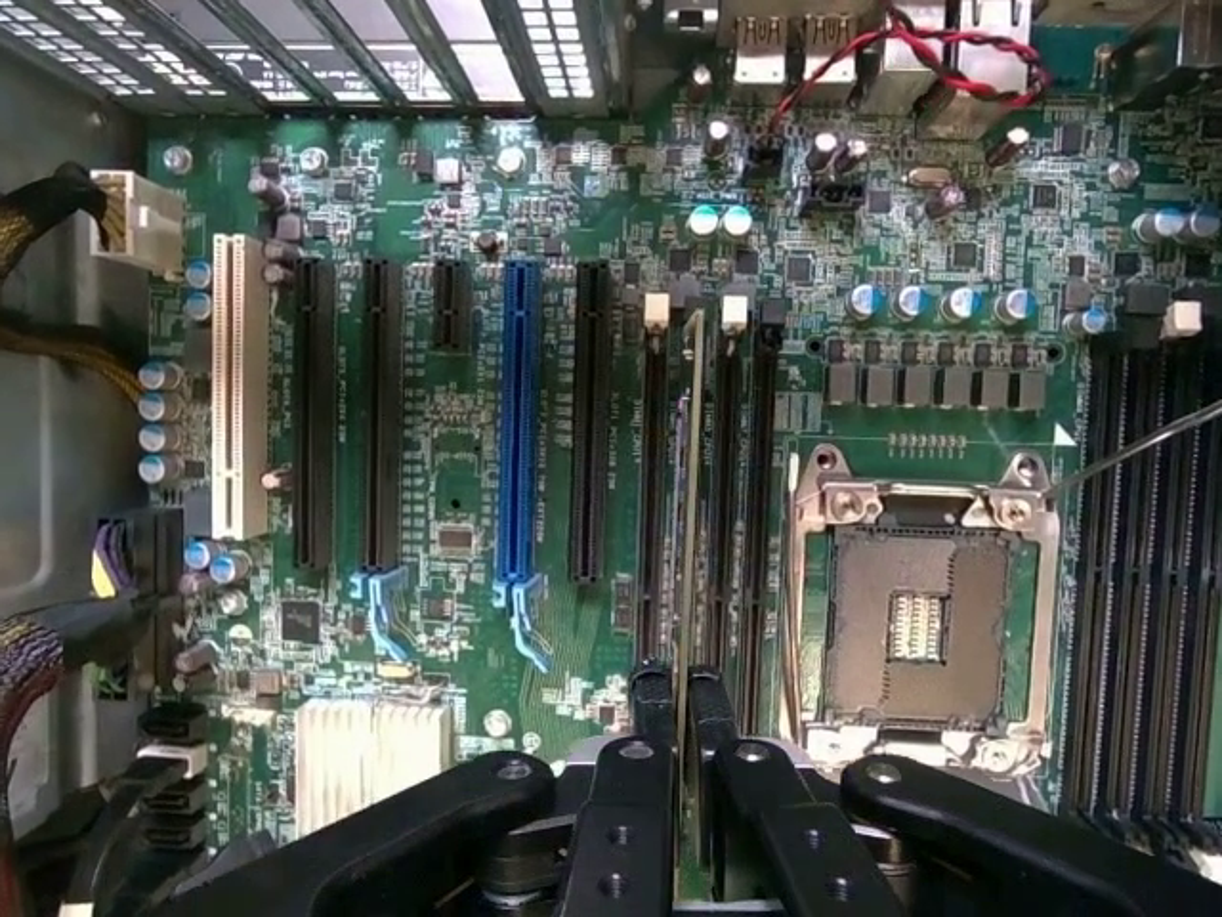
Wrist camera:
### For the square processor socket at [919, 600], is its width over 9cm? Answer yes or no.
no

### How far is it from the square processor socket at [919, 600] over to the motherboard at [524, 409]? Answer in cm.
12.5cm

